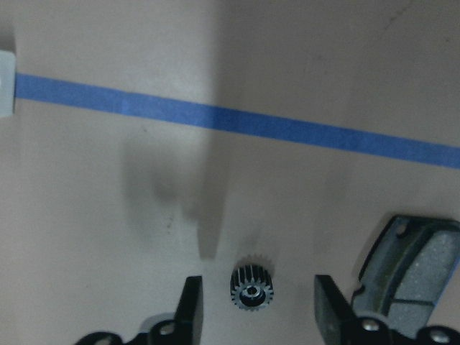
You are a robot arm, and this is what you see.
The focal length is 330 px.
Question: How far forward, along the gripper's axis, is the bearing gear near (251, 285) from the tips of the jaws?
Answer: The axial distance from the jaws to the bearing gear near (251, 285) is 0.6 centimetres.

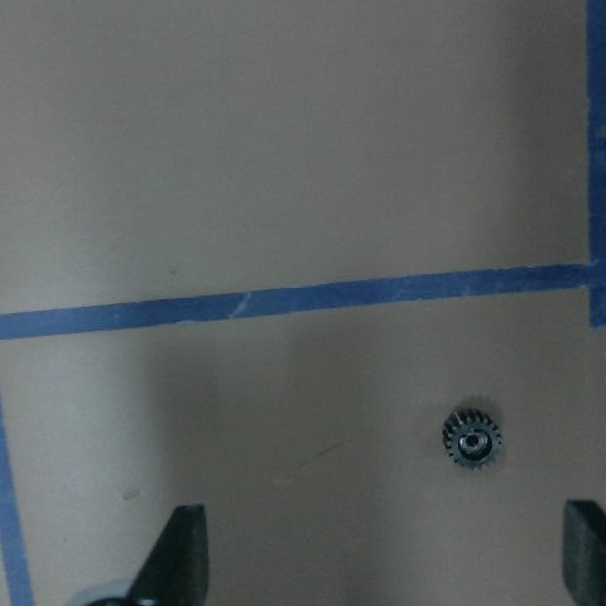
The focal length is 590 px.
Question: How far forward, along the gripper's axis, is the bearing gear near (474, 441) from the tips of the jaws?
Answer: The axial distance from the jaws to the bearing gear near (474, 441) is 7.2 centimetres.

